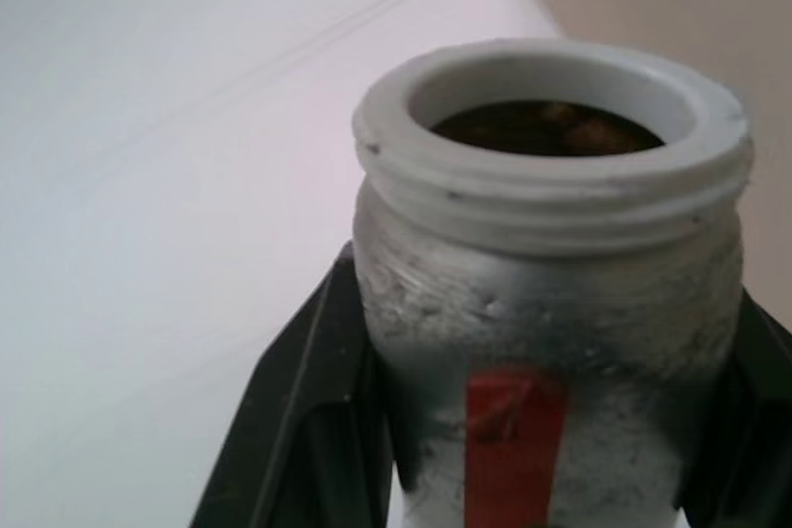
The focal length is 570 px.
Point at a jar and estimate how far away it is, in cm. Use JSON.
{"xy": [587, 271], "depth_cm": 5.2}
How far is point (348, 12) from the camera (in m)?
0.792
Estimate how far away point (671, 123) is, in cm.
6.3
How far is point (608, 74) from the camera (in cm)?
6.5
